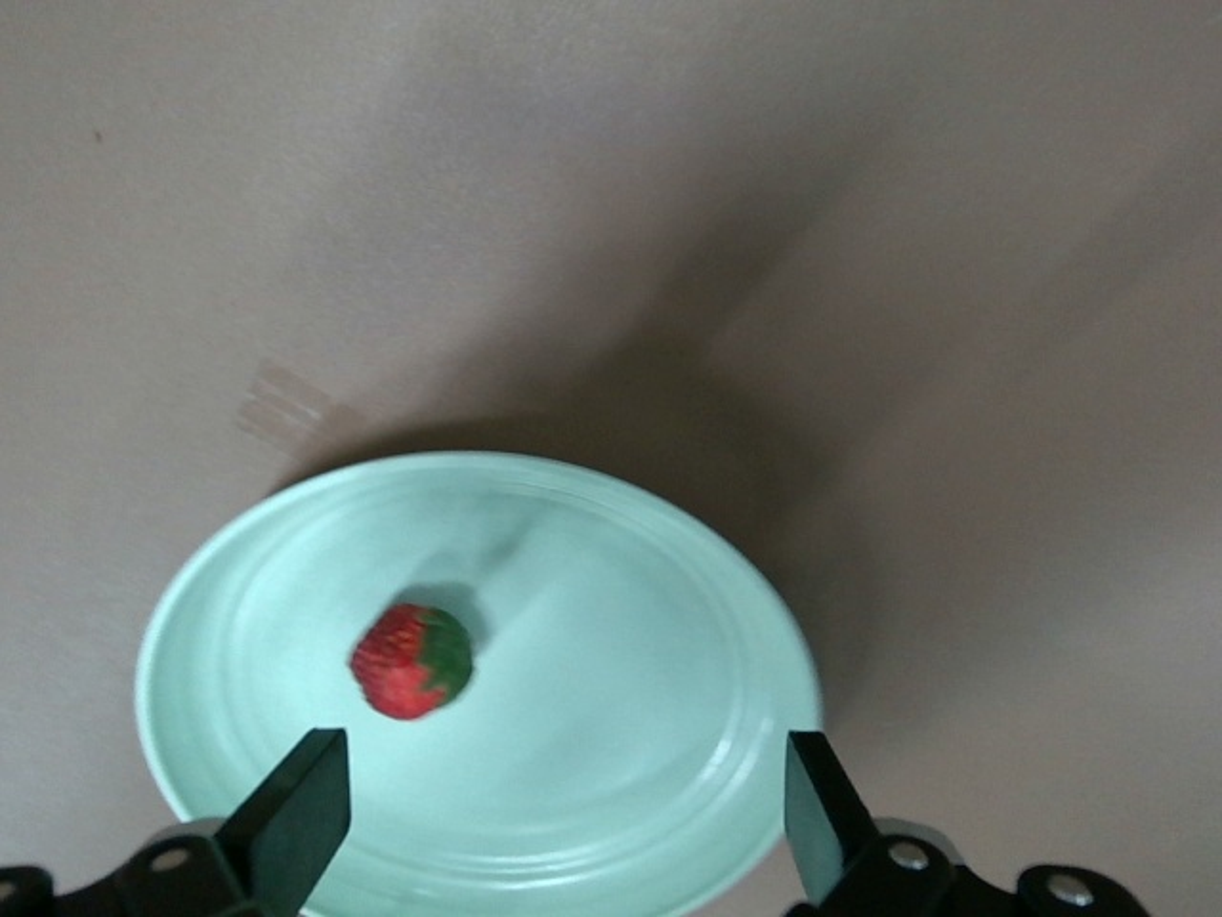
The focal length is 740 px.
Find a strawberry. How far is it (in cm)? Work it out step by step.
Position in the image: (409, 663)
Endpoints: (370, 703), (454, 619)
Size in pixels = √((454 - 370)² + (703 - 619)²) = 119 px
True size ≈ 3.1 cm
Distance from the camera = focal length × true size / size in pixels = 740 × 3.1 / 119 = 19.3 cm
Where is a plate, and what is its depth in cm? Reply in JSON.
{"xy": [600, 778], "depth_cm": 24.9}
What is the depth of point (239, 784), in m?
0.235
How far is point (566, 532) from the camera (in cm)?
20.6
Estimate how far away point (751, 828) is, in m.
0.242
